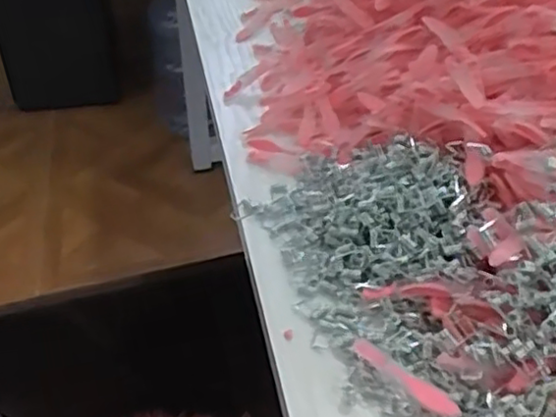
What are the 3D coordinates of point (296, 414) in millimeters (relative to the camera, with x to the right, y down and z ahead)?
(12, 133, 436)

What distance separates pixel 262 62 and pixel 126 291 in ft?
1.334

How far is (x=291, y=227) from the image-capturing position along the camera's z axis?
56.9cm

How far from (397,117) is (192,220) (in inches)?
51.71

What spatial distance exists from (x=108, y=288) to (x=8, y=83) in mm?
1289

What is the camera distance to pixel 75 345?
1019 mm

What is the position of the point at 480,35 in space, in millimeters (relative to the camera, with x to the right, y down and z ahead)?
(184, -157, 609)

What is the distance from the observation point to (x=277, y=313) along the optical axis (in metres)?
0.498

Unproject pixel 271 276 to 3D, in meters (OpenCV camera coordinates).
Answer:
(-0.005, 0.054, 0.531)

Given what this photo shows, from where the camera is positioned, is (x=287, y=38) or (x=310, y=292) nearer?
(x=310, y=292)

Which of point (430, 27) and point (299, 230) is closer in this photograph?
point (299, 230)

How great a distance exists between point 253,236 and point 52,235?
1273mm

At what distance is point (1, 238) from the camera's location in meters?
1.727

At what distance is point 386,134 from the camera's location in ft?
2.026

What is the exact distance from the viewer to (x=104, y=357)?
105.1 cm

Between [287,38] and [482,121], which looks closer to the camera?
[482,121]

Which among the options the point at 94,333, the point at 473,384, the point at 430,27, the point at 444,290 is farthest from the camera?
the point at 94,333

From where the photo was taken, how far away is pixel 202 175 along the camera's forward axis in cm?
192.4

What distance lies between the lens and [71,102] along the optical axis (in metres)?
2.129

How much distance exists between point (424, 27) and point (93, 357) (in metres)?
0.713

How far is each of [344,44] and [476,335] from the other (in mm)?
392

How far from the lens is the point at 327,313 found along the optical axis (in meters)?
0.491

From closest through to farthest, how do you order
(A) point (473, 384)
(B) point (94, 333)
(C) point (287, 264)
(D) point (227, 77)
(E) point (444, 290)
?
(A) point (473, 384)
(E) point (444, 290)
(C) point (287, 264)
(D) point (227, 77)
(B) point (94, 333)
